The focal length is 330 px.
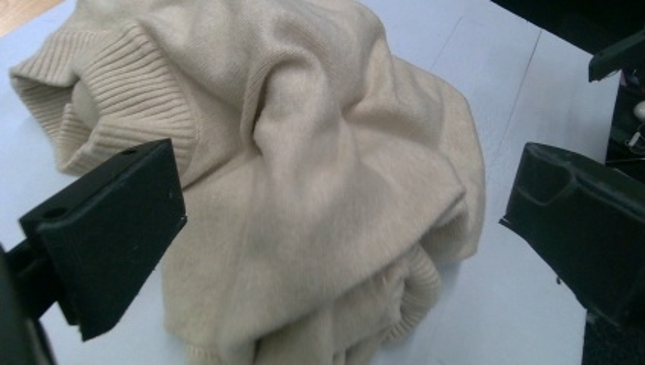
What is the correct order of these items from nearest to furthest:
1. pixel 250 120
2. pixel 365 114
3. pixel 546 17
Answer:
pixel 250 120, pixel 365 114, pixel 546 17

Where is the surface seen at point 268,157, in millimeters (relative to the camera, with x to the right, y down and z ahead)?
(-21, -10, 130)

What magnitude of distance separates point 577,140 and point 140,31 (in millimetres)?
392

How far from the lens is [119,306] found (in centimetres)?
6.6

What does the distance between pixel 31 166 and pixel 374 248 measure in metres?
0.23

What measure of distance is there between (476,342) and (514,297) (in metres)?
0.05

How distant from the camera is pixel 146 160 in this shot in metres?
0.07

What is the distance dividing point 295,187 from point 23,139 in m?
0.22

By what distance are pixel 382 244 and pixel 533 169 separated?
69 millimetres

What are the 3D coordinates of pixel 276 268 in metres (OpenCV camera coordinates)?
(-0.017, 0.032, 0.123)

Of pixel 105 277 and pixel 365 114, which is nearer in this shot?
pixel 105 277

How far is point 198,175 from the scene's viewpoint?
0.17 m

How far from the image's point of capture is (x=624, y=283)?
5.9 cm

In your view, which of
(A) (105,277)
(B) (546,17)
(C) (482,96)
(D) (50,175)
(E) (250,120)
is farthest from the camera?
(B) (546,17)

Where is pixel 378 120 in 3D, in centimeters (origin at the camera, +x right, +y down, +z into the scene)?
(3.3, -3.5, 19.0)

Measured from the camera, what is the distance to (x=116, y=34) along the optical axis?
0.568ft

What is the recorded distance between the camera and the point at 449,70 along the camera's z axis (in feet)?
1.11

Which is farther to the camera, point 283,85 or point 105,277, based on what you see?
point 283,85

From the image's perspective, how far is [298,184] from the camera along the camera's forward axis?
12.5cm

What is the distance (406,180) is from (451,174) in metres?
0.02

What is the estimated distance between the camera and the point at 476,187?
0.684 ft

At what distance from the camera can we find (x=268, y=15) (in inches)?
5.84

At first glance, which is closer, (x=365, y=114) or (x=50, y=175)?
(x=365, y=114)
